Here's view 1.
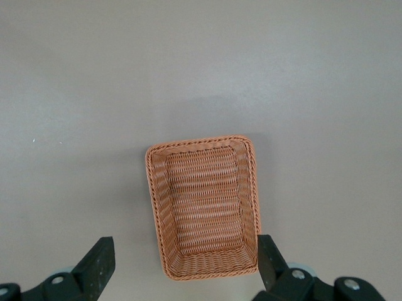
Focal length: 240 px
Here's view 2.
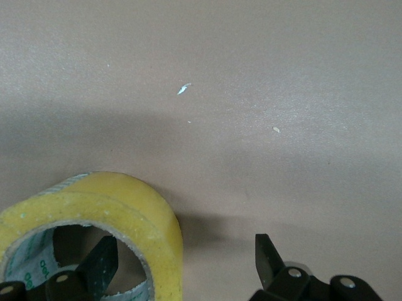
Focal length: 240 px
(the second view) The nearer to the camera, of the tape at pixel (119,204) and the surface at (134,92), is the tape at pixel (119,204).
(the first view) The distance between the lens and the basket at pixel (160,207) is 57.4 centimeters.
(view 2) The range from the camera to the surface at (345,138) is 16.8 centimeters.
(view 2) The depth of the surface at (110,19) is 14.9 centimeters.
